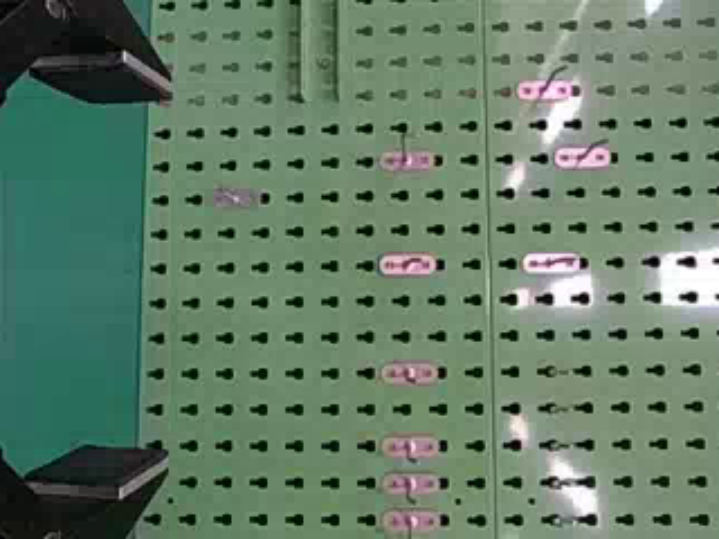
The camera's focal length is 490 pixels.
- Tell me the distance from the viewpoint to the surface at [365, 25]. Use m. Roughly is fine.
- 0.77 metres
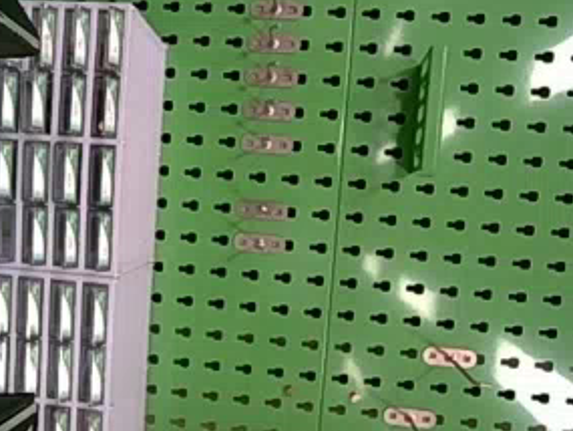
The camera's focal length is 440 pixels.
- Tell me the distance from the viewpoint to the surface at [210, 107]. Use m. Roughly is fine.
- 0.76 metres
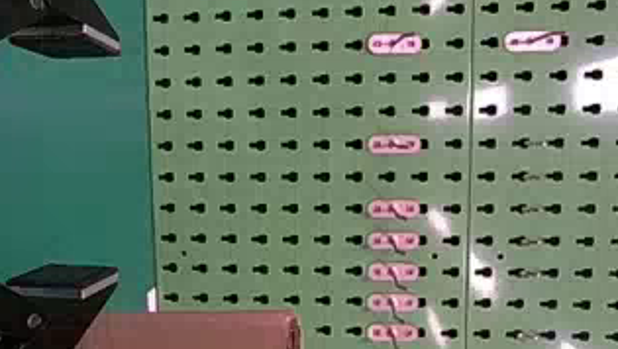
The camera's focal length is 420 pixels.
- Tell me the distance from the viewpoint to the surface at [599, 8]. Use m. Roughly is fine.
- 0.67 metres
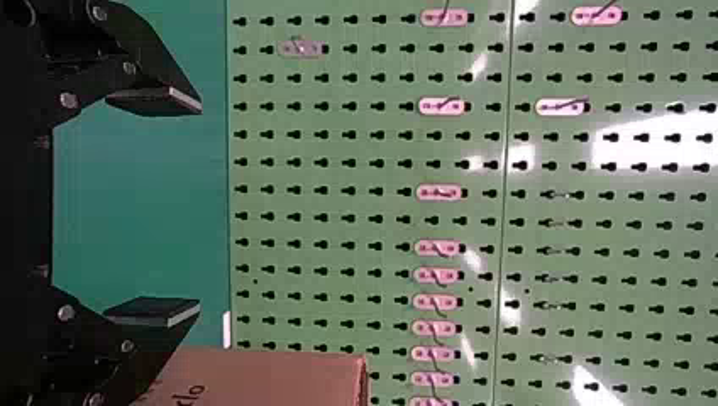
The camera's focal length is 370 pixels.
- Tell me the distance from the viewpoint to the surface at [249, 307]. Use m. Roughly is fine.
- 0.75 metres
